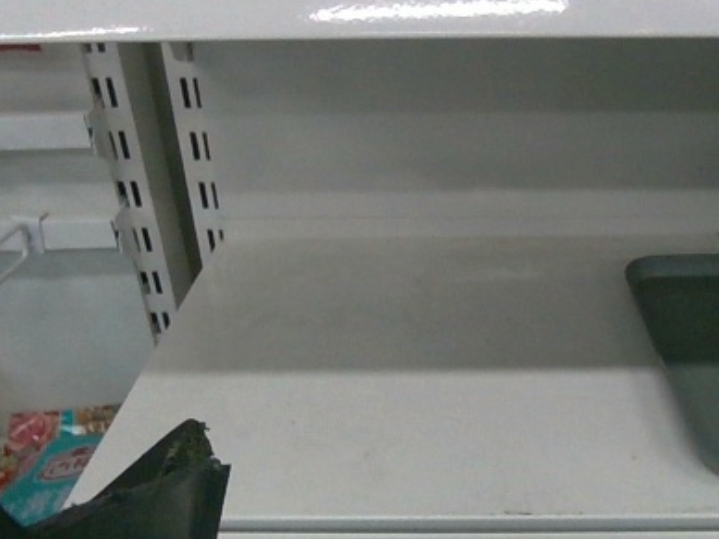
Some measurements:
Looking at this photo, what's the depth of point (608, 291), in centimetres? 59.1 cm.
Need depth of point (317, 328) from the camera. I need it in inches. 22.5 in.
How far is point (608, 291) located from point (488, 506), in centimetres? 25.4 cm.
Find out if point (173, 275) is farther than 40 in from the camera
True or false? False.
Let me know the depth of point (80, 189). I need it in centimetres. 69.3 cm.
